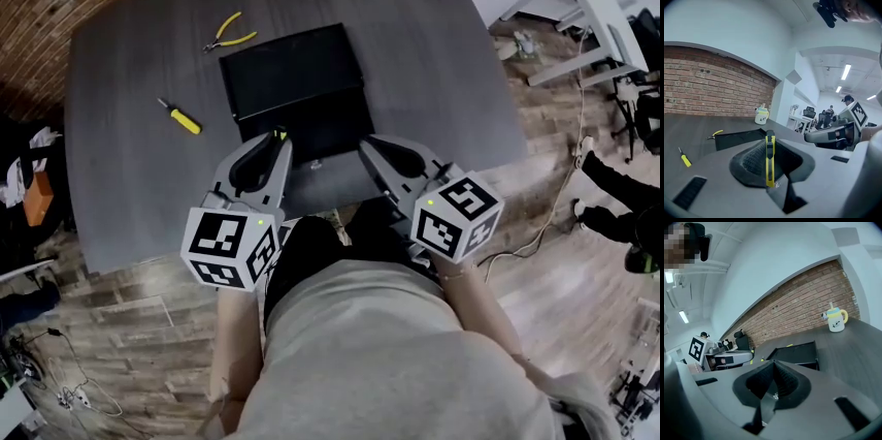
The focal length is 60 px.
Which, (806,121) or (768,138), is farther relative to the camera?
(806,121)

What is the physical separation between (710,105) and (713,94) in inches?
5.28

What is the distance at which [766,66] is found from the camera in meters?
0.817

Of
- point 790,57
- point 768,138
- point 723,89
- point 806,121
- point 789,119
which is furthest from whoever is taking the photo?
point 789,119

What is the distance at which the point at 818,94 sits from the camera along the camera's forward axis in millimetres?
3883

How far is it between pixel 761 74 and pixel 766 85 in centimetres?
19.9

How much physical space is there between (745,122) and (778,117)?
0.684 m

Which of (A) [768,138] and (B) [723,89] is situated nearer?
(A) [768,138]

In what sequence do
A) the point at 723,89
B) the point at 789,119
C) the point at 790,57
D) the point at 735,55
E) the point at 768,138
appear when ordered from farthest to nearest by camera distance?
the point at 789,119 > the point at 790,57 > the point at 723,89 > the point at 735,55 > the point at 768,138

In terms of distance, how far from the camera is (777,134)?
1.653ft

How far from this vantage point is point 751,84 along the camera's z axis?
0.849 meters

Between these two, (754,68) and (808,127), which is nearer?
(754,68)

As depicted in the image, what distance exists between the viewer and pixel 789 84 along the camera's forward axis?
3.908ft

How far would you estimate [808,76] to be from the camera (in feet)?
6.909

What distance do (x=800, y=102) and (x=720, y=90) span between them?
229.2cm

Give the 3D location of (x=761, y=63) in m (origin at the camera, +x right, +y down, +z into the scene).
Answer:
(-0.148, -0.607, 0.746)

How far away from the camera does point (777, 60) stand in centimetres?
94.0

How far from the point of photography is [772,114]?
3.984 ft

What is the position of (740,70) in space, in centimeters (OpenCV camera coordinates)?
(-40.9, -49.3, 69.0)

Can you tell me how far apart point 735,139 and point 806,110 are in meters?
2.665

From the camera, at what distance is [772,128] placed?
23.35 inches

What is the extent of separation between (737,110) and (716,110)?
26.8 centimetres

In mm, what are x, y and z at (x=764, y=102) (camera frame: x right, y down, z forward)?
(-140, -119, 1103)
